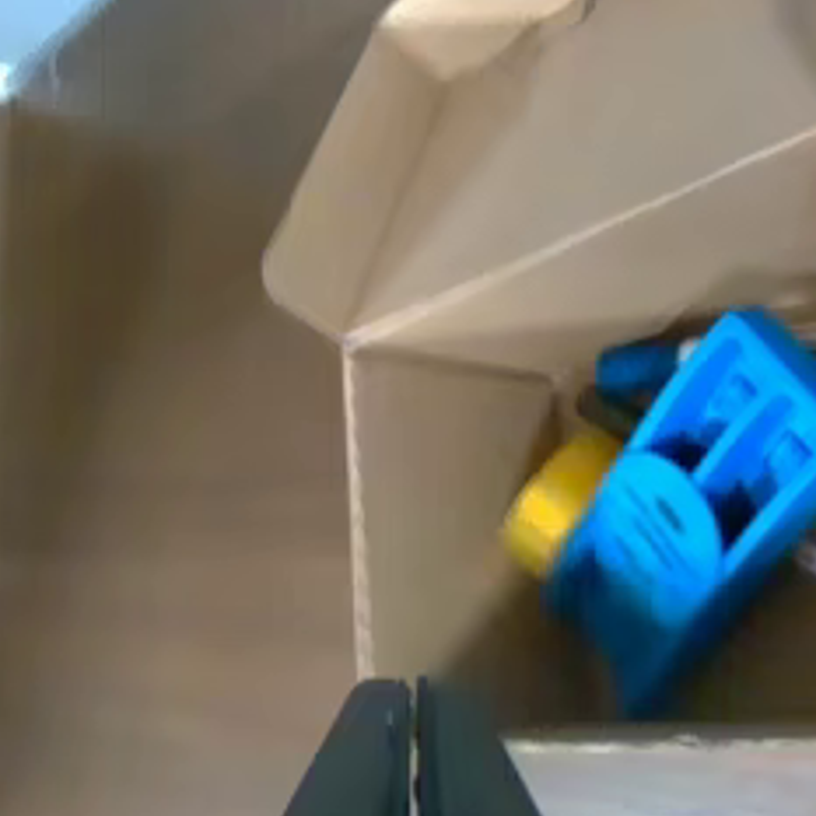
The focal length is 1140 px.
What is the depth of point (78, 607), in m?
0.776
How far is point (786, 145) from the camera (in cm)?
26.4
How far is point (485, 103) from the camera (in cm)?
42.0
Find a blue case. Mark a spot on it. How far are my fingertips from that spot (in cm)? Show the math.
Where the fingertips would meet: pixel (414, 731), depth ≈ 9.5 cm
Blue case: pixel (751, 443), depth ≈ 31.7 cm
Ahead = object depth − fingertip depth = 31.7 − 9.5 = 22.2 cm
Right of the fingertips ≈ 9.3 cm
Down from the fingertips ≈ 0.1 cm
Total distance = √(ahead² + right² + down²) = √(22.2² + 9.3² + 0.1²) = 24.1 cm
